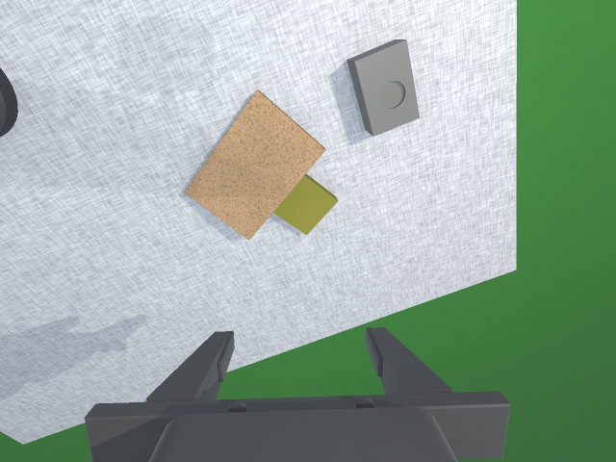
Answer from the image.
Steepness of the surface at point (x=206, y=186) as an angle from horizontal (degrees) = 12
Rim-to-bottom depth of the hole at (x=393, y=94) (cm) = 0.4
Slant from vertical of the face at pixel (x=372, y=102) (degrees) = 90
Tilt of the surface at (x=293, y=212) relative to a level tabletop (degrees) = 0
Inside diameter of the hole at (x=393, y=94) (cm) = 2.5
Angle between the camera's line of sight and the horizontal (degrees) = 59
